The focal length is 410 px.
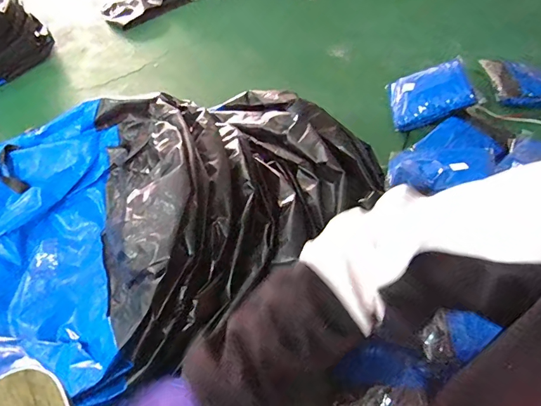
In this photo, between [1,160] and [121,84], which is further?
[121,84]

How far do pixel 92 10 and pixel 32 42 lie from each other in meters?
0.56

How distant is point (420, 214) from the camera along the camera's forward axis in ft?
1.15

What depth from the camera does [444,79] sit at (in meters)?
1.38

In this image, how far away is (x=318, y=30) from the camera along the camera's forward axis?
2019 millimetres

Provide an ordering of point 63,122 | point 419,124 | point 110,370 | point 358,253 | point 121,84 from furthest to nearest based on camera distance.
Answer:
point 121,84, point 419,124, point 63,122, point 110,370, point 358,253

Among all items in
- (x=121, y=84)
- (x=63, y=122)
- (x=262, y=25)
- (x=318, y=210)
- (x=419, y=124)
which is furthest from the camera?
(x=262, y=25)

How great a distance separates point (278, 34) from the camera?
6.615 ft

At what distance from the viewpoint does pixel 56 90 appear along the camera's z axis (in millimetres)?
1678

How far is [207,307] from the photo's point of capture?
0.71 m

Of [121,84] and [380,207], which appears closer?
[380,207]

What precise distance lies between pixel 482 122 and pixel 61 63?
169.6 centimetres

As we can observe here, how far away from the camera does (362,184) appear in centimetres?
81.7

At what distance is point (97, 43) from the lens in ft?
6.14

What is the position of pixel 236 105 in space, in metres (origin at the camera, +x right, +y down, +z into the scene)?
(-0.085, -0.240, 1.019)

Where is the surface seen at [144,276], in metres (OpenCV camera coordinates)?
(-0.212, 0.124, 0.688)

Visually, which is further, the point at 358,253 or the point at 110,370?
the point at 110,370

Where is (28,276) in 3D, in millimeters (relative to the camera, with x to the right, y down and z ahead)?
(-545, 165, 917)

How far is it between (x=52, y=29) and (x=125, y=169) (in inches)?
53.54

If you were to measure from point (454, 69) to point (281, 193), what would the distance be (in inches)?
36.18

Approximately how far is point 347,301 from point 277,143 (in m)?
0.58

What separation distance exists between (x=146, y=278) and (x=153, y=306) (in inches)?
1.87

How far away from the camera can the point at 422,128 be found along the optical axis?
1.43 meters
